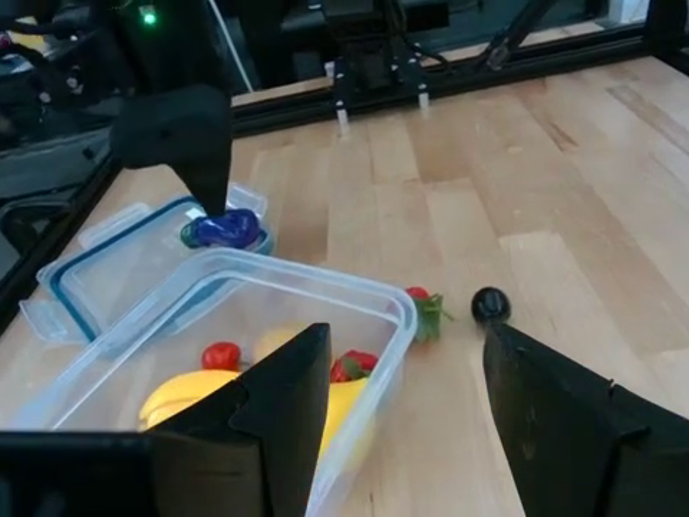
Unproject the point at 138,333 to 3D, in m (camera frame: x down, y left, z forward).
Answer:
(0.050, 0.136, 0.313)

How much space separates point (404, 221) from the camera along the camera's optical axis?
41.1 cm

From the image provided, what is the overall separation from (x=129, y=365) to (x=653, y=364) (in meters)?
0.344

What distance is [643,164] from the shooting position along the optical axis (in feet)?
1.318

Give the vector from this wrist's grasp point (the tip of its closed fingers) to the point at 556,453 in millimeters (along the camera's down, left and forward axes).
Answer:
(10, -17, -38)

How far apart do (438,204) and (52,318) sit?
346mm

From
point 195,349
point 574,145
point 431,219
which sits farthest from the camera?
point 574,145

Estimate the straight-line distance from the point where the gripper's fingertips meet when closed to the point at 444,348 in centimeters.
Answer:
19.8

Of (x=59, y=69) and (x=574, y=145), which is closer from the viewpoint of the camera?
(x=59, y=69)

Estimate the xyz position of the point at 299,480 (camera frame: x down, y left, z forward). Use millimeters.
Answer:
(37, 7, 76)

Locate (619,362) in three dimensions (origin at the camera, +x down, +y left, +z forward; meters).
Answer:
(0.061, -0.161, 0.261)

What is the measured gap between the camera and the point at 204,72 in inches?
11.96

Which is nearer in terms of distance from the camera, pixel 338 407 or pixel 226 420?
pixel 226 420

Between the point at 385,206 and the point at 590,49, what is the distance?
38.5cm

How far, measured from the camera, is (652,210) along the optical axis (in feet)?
1.159

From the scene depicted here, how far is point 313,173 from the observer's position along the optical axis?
51.5 cm

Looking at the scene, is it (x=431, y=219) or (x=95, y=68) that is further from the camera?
(x=431, y=219)

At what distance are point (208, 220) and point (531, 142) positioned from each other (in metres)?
0.328

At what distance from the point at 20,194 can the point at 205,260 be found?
2978 millimetres

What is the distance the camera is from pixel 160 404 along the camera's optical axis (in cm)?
27.6

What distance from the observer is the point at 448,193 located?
1.412 feet

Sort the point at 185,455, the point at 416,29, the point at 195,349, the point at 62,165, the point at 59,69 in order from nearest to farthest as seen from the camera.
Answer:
the point at 185,455 < the point at 59,69 < the point at 195,349 < the point at 416,29 < the point at 62,165

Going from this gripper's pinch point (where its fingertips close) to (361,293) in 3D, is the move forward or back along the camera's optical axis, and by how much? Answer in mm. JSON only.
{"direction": "forward", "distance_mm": 153}

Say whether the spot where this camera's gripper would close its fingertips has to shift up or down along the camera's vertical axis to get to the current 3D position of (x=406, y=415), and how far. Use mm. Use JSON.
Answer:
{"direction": "down", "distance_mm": 71}

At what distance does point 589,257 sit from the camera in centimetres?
33.0

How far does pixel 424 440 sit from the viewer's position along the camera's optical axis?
0.827 feet

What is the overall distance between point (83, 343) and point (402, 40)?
0.522 m
